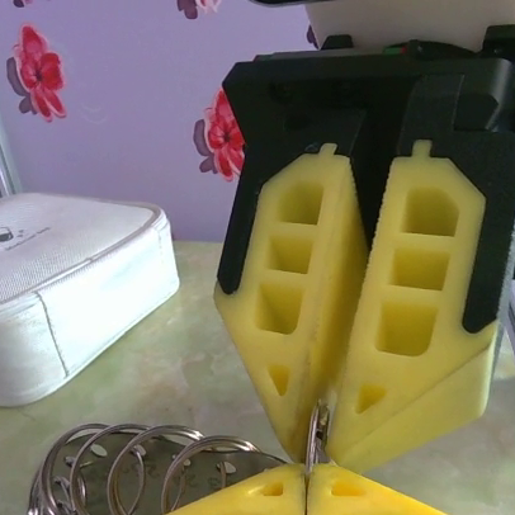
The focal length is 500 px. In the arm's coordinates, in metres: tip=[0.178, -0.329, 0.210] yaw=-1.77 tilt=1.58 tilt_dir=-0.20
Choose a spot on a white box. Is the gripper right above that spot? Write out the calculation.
White box: at (17, 288)
Spot straight below the gripper: (306, 459)
Error right in the picture ≈ -0.235 m
Error up in the picture ≈ 0.278 m
Picture right, in the arm's axes = (cos(yaw), sin(yaw)) = (cos(-1.77), sin(-1.77)) = (-0.198, -0.980)
Picture up, in the arm's axes = (-sin(yaw), cos(yaw)) = (0.980, -0.198)
Move = error right × picture right + error up × picture up = -0.235 × (-0.198, -0.980) + 0.278 × (0.980, -0.198) = (0.319, 0.175) m
New position = tip + move = (0.178, -0.329) + (0.319, 0.175) = (0.497, -0.154) m
Length of the move = √(0.319² + 0.175²) = 0.364 m
Lined up (within 0.02 m)? 0.364 ≥ 0.02, so no
